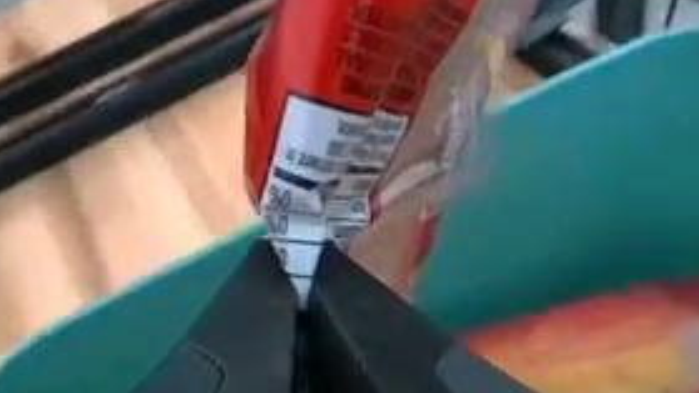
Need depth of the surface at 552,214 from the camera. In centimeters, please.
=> 27.1 centimeters
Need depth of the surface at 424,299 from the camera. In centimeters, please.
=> 26.6 centimeters
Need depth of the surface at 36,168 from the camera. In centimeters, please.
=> 41.8 centimeters
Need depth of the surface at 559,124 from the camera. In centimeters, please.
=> 24.7 centimeters
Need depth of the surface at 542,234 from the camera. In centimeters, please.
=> 27.5 centimeters
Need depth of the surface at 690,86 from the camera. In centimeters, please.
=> 25.2 centimeters
